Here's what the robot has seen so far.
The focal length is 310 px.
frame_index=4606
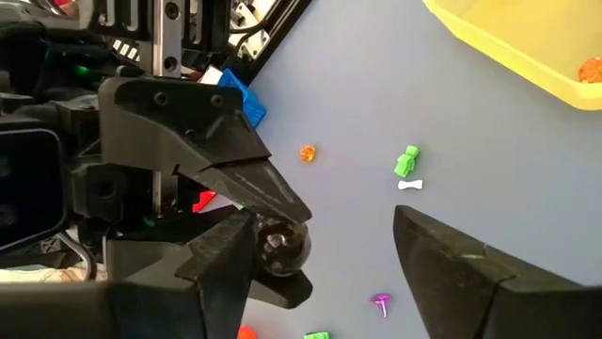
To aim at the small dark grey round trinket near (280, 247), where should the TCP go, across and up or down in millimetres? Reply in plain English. 16 mm to the left and 1 mm down in the gripper's own frame.
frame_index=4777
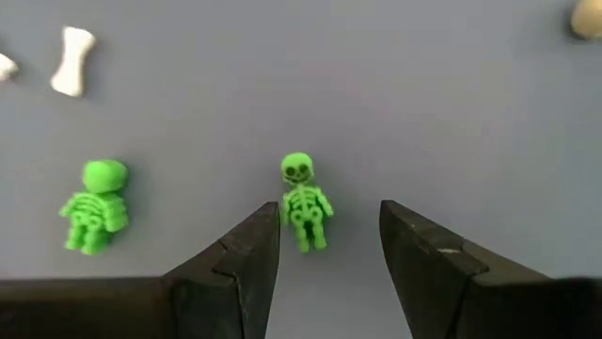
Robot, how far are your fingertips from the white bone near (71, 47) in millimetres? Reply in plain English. It's 115 mm.
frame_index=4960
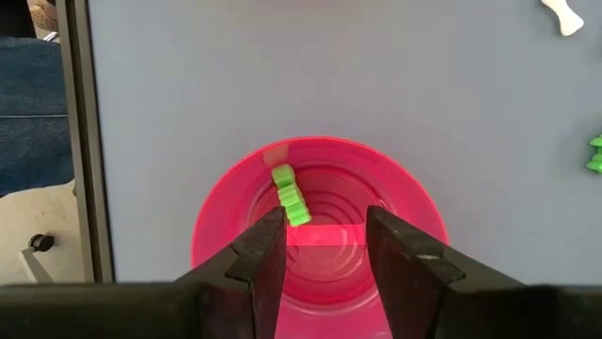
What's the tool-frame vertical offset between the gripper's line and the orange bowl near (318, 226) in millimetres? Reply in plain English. Jog 39 mm down.
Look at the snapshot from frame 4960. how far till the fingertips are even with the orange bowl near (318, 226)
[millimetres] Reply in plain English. 60 mm from the fingertips.
